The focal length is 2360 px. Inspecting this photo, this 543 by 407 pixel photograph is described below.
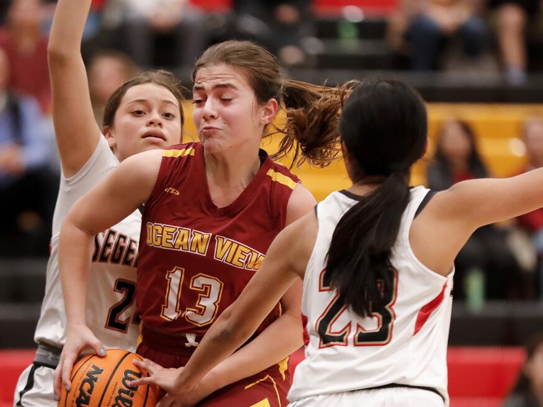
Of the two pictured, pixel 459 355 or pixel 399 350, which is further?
pixel 459 355

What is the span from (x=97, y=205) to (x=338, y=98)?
93 cm

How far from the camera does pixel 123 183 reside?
24.0ft

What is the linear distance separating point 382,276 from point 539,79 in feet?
52.5

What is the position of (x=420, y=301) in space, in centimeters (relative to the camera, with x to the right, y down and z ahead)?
(40, 26, 628)

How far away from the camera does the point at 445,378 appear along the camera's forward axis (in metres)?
6.50

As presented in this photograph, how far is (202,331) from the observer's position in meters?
7.36

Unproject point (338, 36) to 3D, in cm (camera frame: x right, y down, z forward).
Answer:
(68, -171, 2408)

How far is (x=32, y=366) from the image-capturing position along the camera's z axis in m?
8.03

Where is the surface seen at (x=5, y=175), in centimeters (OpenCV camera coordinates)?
(-196, -21, 1734)

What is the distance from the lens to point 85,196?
745 cm

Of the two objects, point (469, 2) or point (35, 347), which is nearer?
point (35, 347)

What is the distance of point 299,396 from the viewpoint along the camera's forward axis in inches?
253

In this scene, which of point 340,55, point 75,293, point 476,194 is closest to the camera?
point 476,194

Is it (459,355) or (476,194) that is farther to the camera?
(459,355)

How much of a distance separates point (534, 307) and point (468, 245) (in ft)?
2.16

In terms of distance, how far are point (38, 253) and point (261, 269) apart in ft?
37.5

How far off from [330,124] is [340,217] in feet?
4.54

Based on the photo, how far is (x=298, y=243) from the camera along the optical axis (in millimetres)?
6504

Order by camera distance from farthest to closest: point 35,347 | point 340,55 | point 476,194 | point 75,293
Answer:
1. point 340,55
2. point 35,347
3. point 75,293
4. point 476,194

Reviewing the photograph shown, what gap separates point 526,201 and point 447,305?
477 millimetres

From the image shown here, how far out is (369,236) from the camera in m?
6.24

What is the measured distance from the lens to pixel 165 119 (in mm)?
8321
